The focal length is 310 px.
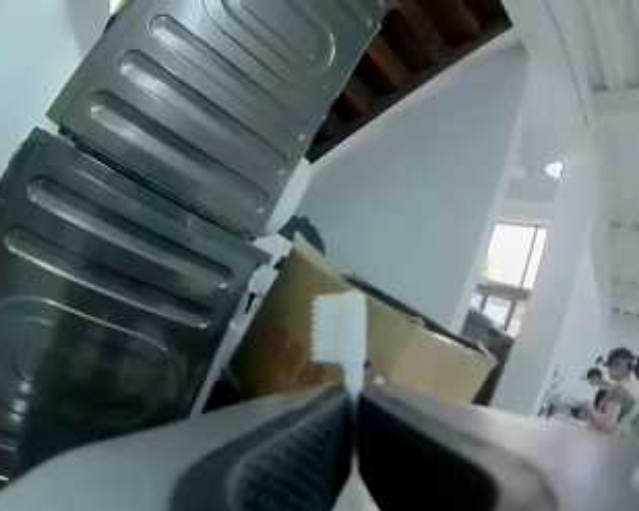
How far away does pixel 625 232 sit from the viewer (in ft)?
7.73

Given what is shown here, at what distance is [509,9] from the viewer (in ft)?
3.46

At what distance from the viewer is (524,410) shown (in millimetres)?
1421

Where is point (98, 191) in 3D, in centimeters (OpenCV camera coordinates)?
(-38.3, -10.4, 47.6)

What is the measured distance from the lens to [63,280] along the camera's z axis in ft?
1.53

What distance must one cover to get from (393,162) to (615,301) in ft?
14.82

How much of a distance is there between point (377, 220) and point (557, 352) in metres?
1.27

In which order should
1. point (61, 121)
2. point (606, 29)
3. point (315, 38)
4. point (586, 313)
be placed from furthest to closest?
1. point (586, 313)
2. point (606, 29)
3. point (315, 38)
4. point (61, 121)

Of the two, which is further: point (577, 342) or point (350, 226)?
point (577, 342)

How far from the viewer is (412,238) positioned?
137.8 cm

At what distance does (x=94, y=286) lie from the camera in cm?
49.7

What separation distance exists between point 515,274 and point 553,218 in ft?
6.47

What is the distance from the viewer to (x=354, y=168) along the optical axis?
6.310 ft

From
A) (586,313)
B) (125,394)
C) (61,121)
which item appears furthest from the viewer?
(586,313)

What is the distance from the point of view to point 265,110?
2.013ft

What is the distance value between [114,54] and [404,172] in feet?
4.63

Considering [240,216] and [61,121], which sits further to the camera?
[240,216]

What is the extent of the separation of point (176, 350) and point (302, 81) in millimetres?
641

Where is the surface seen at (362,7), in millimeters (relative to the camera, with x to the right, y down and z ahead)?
(107, -666, 686)

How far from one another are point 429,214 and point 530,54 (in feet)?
3.43

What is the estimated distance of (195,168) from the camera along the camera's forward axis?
56.2 cm

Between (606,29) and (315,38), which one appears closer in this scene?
(315,38)

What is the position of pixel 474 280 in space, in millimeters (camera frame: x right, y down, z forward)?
(613, 105, 1151)
